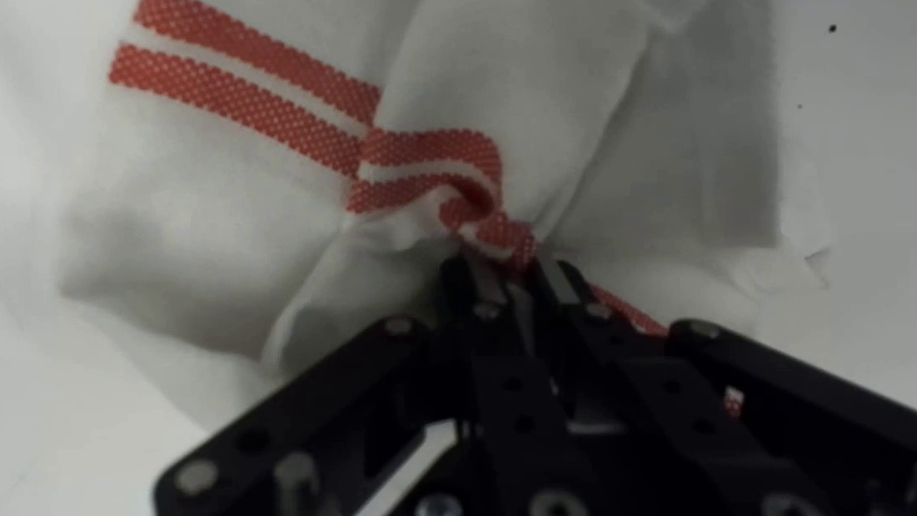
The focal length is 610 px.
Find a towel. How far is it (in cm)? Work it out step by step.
Position in the image: (411, 87)
Endpoints: (64, 191), (771, 73)
Apparent size = √((771 - 64)² + (191 - 73)²) = 717 px
Real size ≈ 17.6 cm
Depth = focal length · real size / apparent size = 610 · 17.6 / 717 = 15.0 cm
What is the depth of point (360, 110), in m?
0.148
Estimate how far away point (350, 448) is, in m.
0.098
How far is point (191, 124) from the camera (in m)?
0.144
